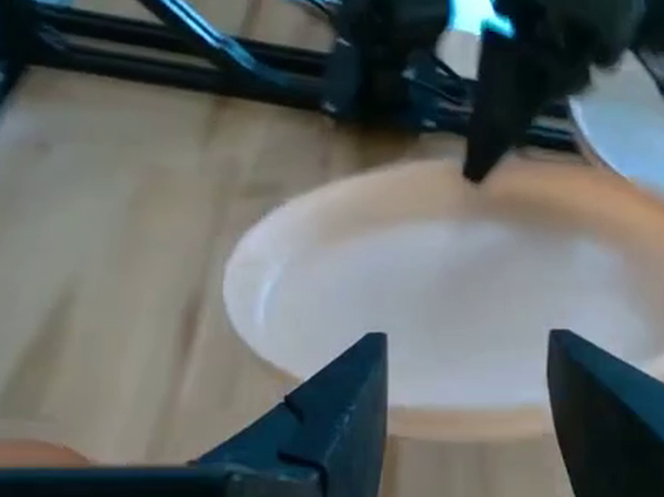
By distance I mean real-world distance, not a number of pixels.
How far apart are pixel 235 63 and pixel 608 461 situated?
568mm

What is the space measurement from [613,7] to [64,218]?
47.7cm

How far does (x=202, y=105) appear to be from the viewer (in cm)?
60.2

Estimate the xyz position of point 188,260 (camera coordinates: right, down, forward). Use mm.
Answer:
(-124, 11, 505)

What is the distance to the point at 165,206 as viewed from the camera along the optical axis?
0.53 meters

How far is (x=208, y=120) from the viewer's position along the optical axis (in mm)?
592

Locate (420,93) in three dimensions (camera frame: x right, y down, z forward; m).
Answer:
(0.098, -0.169, 0.587)

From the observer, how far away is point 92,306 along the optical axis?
1.566 ft

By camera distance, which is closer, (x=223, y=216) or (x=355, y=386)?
(x=355, y=386)

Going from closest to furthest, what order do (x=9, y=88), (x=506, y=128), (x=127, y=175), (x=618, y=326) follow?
(x=618, y=326), (x=506, y=128), (x=127, y=175), (x=9, y=88)

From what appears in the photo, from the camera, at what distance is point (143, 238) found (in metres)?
0.51

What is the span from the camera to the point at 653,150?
16.29 inches

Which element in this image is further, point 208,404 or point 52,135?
point 52,135

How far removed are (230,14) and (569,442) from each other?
27.11 inches

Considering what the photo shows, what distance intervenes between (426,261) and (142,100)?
0.44 metres

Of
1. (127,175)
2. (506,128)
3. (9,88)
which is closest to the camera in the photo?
(506,128)

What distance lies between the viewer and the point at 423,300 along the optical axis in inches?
10.01

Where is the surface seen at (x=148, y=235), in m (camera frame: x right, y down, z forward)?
(-0.161, -0.011, 0.516)

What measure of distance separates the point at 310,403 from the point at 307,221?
22.1 centimetres

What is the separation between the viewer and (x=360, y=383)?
0.08 meters

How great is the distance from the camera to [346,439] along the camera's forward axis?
0.222 feet

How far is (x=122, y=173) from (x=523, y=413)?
47.9cm

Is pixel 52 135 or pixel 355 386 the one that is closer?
pixel 355 386
